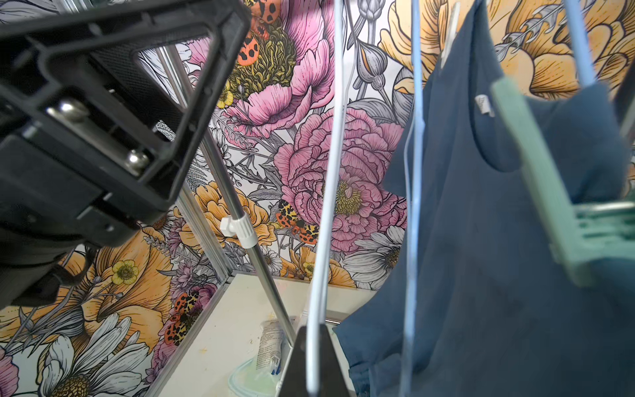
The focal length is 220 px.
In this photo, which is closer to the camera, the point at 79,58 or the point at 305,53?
the point at 79,58

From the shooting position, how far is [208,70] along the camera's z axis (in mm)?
88

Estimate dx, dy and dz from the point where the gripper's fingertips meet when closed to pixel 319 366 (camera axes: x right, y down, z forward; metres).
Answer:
(0.002, -0.004, -0.025)

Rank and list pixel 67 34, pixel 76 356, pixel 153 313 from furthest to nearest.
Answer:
pixel 153 313 → pixel 76 356 → pixel 67 34

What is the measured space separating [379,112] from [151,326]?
0.76 m

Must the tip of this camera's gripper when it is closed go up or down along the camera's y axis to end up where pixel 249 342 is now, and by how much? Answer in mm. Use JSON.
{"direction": "down", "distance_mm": 291}

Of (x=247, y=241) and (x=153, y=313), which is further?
(x=153, y=313)

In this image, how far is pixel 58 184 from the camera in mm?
77

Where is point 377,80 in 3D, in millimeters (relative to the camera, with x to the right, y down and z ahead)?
(111, -201, 378)

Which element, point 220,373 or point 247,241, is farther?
point 220,373

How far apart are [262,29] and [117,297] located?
2.089 ft

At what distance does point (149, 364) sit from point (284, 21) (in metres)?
0.83

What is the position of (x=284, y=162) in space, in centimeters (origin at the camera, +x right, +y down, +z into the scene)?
(-6.3, -9.9, 52.2)

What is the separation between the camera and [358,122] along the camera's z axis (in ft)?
1.39

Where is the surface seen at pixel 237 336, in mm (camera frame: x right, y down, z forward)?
(-208, 337, 624)

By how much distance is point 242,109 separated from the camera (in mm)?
483

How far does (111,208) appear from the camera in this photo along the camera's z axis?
9.0 cm

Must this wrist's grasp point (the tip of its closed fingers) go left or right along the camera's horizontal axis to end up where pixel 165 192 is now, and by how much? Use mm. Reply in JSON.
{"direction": "left", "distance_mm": 62}

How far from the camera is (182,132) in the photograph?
90mm

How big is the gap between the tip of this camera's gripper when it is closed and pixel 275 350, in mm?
529

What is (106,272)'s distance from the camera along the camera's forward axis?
1.670ft

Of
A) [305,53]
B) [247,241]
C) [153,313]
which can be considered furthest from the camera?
[153,313]

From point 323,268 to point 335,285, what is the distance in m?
0.65

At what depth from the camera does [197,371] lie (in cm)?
56.8

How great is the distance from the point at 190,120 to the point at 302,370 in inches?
3.76

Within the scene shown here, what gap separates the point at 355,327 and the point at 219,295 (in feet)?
1.52

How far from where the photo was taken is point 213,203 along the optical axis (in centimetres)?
67.8
